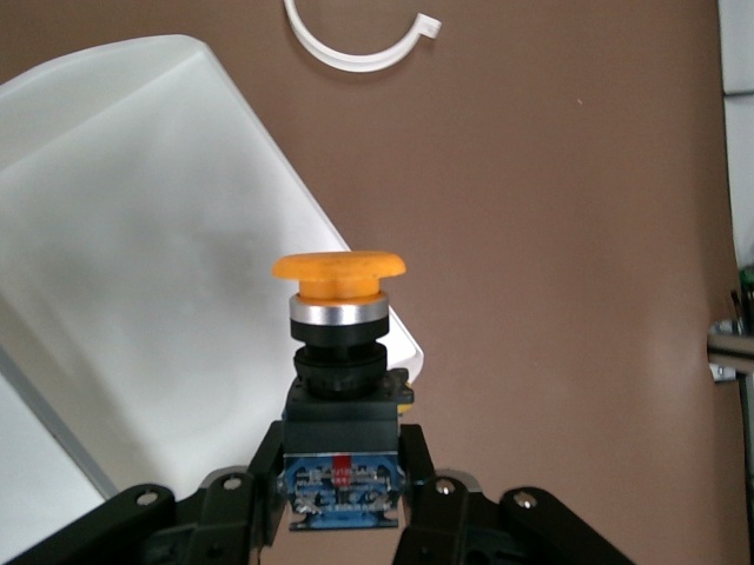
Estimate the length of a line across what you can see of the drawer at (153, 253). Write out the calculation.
Physical span ≈ 18.8 cm
Edge pixels: (8, 355), (287, 160)
Apparent span = √((287 − 8)² + (355 − 160)²) = 340 px
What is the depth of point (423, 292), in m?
0.531
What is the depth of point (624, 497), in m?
0.564
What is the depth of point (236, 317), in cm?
29.8
